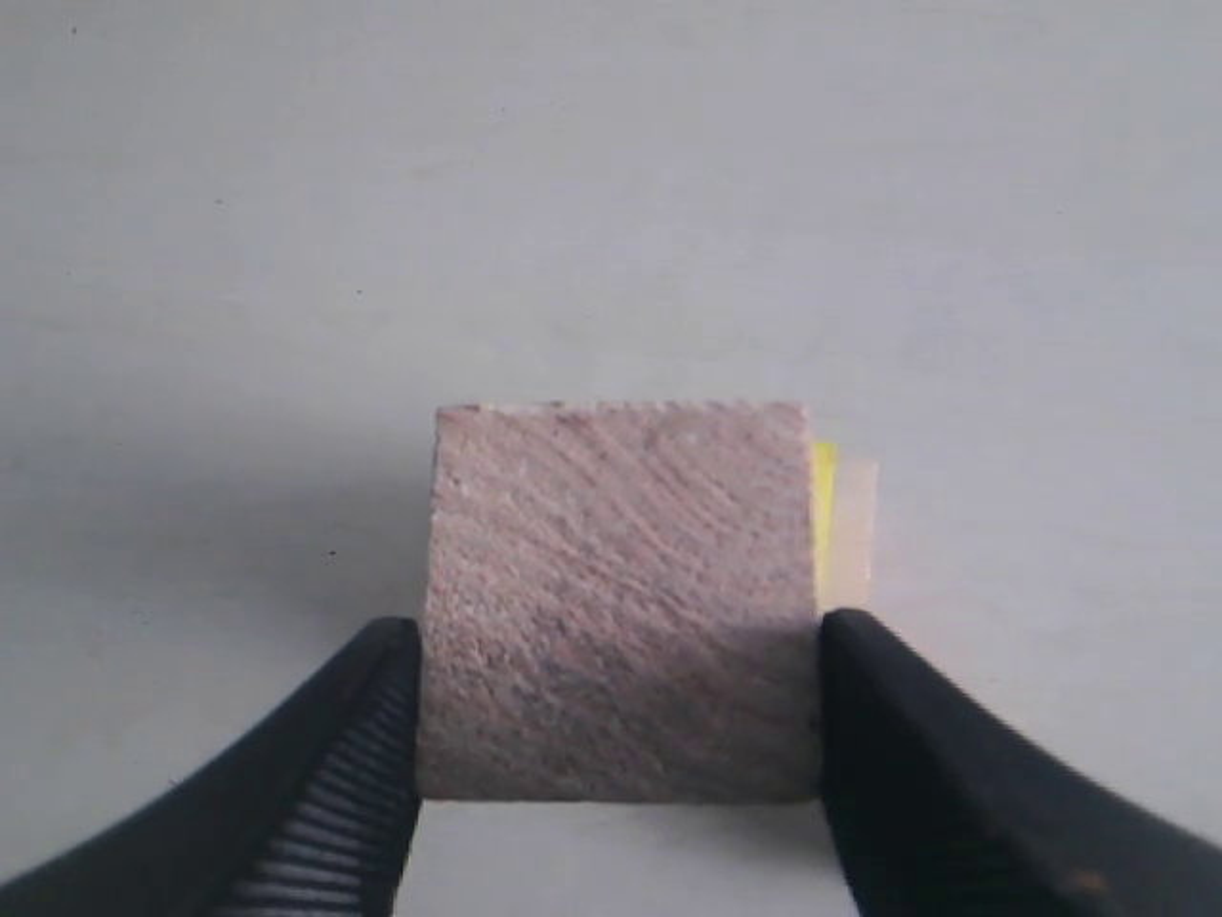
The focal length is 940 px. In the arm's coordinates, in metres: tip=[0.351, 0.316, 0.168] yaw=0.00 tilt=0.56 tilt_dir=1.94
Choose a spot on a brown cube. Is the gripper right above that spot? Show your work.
Brown cube: pixel (617, 625)
Spot straight below the gripper: (620, 685)
Gap right in the picture ≈ 0.000 m
Gap up in the picture ≈ 0.007 m
Picture right, in the arm's axes = (cos(yaw), sin(yaw)) = (cos(0.00), sin(0.00)) = (1.000, 0.000)
Picture up, in the arm's axes = (-sin(yaw), cos(yaw)) = (0.000, 1.000)
Move = gap right × picture right + gap up × picture up = 0.000 × (1.000, 0.000) + 0.007 × (0.000, 1.000) = (0.000, 0.007) m
Target = tip + move = (0.351, 0.316) + (0.000, 0.007) = (0.351, 0.323) m
Distance to move = √(0.000² + 0.007²) = 0.007 m
Lined up (within 0.02 m)? 0.007 < 0.02, so yes
